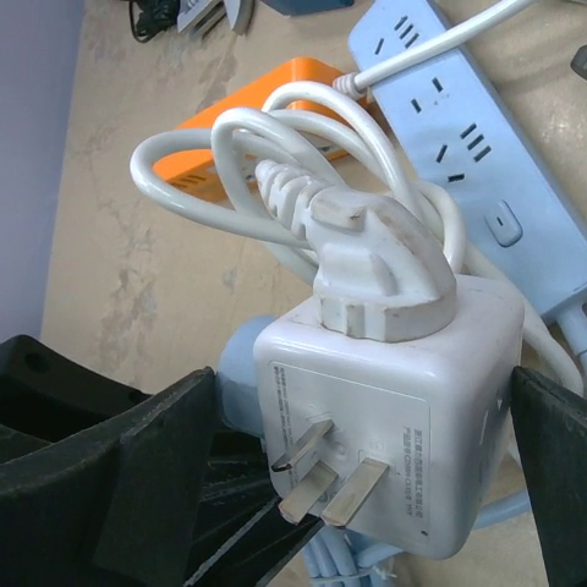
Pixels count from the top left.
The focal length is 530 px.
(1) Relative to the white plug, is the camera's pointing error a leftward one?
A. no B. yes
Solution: B.
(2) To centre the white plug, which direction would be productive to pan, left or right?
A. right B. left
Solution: A.
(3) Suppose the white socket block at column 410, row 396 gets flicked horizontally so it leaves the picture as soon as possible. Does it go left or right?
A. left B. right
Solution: B.
